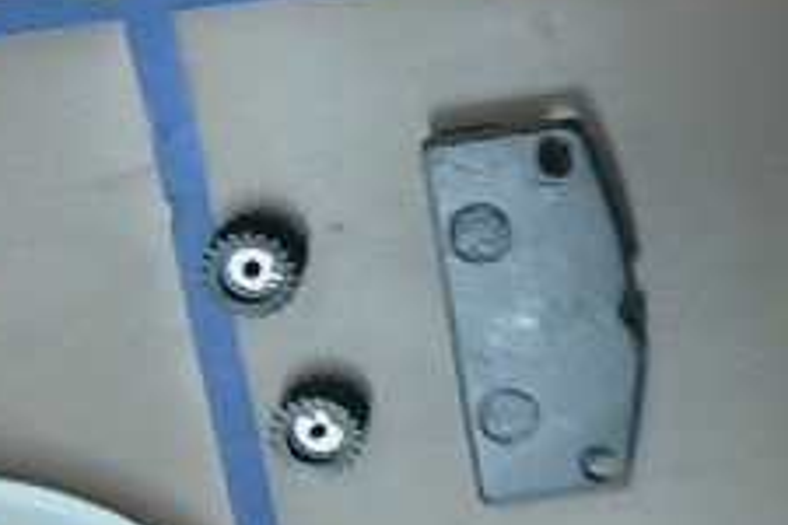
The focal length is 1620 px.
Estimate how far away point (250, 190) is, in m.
0.354
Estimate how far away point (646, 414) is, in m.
0.371
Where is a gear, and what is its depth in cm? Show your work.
Position in the image: (253, 264)
Endpoints: (255, 211), (255, 313)
Span in pixels = 313 - 211 = 102 px
Real span ≈ 2.2 cm
Distance = focal length × real span / span in pixels = 1620 × 2.2 / 102 = 34.9 cm
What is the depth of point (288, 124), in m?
0.349
